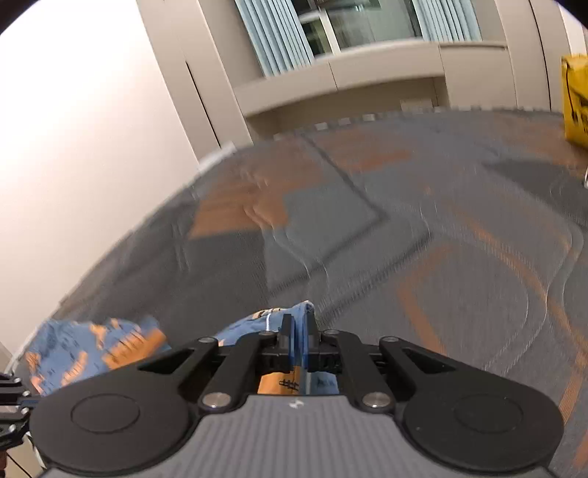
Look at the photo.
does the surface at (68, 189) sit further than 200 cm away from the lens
No.
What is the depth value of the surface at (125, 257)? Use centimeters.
61.9
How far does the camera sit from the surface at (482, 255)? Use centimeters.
27.3
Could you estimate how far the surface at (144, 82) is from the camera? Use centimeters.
147.8
